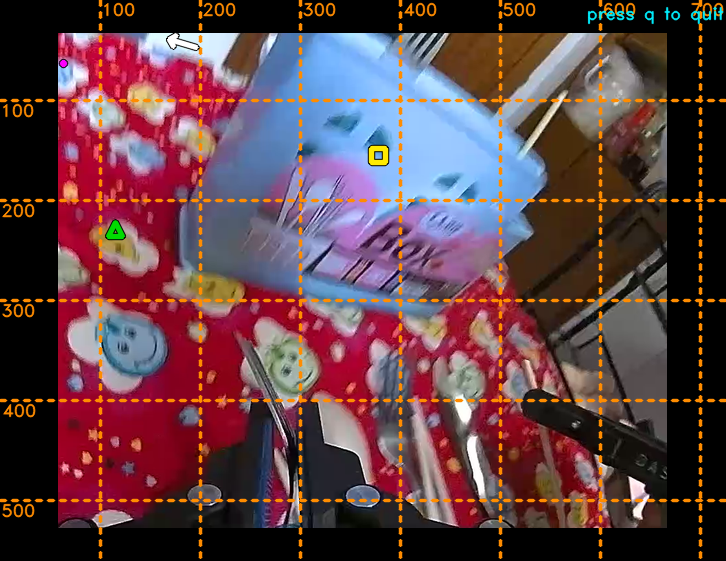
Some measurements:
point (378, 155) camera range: 0.175 meters
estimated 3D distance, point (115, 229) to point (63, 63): 0.179 meters
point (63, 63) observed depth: 0.235 meters
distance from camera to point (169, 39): 1.154 meters
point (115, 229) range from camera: 0.191 meters
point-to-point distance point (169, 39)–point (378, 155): 1.393 meters
